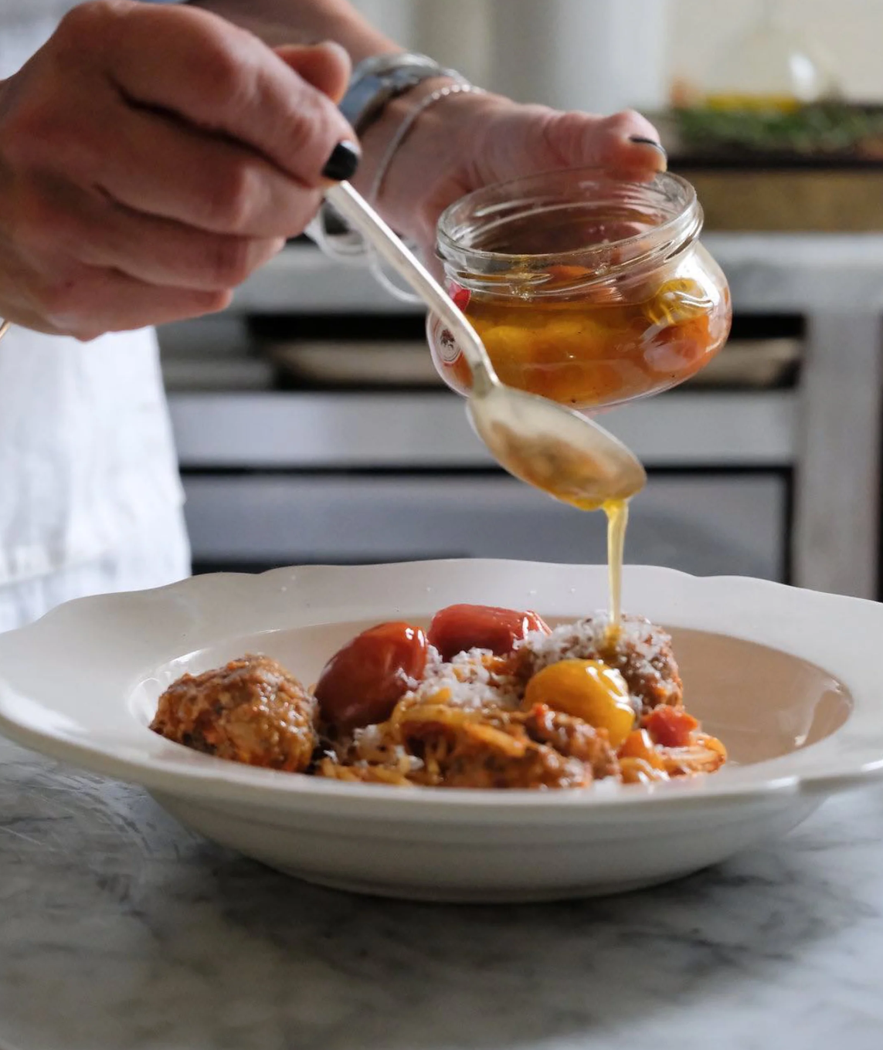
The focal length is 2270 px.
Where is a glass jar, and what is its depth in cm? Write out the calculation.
Position in the image: (582, 286)
Opposite edges: (446, 272), (730, 303)
Span in the image = sqrt((730 - 446)^2 + (303 - 272)^2) = 286 px
Real span ≈ 8.0 cm
Distance from the camera = focal length * real span / span in the image = 2270 * 8.0 / 286 = 63.5 cm
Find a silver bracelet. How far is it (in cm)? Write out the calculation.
Position in the image: (409, 126)
Opposite edges: (367, 198), (457, 81)
Span in the image = sqrt((457 - 367)^2 + (198 - 81)^2) = 148 px
Real span ≈ 5.2 cm
Distance from the camera = focal length * real span / span in the image = 2270 * 5.2 / 148 = 79.8 cm
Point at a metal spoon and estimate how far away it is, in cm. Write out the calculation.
Position in the image: (511, 410)
Opposite edges: (328, 189), (606, 501)
Span in the image = sqrt((606 - 328)^2 + (501 - 189)^2) = 418 px
Real span ≈ 10.9 cm
Distance from the camera = focal length * real span / span in the image = 2270 * 10.9 / 418 = 59.2 cm
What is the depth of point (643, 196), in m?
0.677
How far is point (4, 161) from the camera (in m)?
0.605
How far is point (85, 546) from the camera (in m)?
0.872
